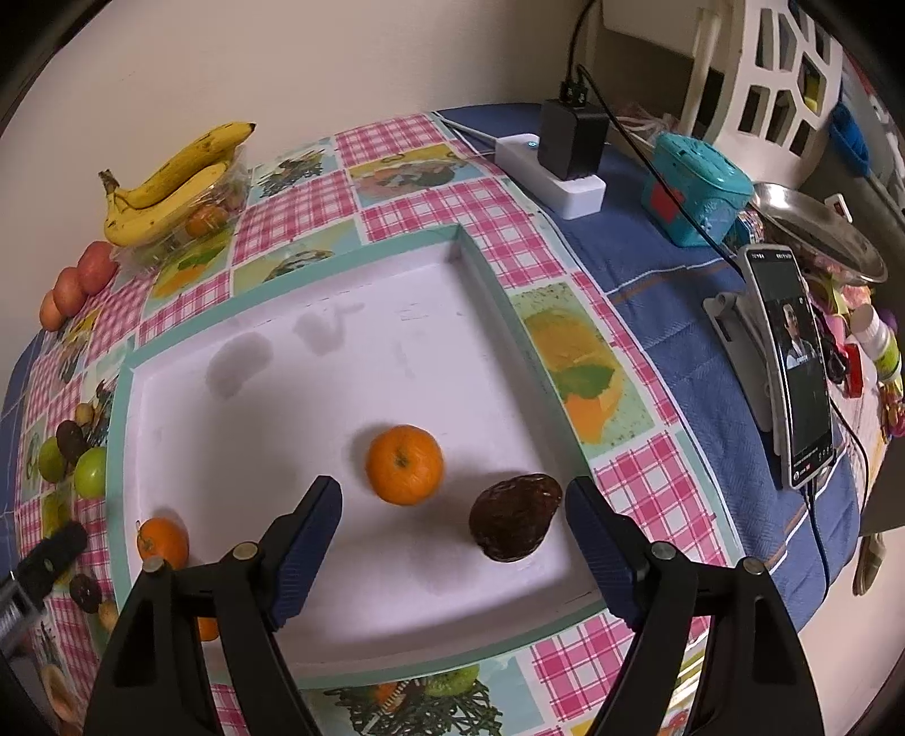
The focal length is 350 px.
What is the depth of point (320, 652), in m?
0.13
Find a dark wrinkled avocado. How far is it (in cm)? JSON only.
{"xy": [510, 517], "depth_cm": 13.4}
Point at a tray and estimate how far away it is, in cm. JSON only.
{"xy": [271, 392], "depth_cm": 19.9}
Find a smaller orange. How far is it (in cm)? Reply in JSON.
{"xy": [403, 466], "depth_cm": 14.6}
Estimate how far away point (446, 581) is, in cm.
14.9
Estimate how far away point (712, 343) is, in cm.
19.2
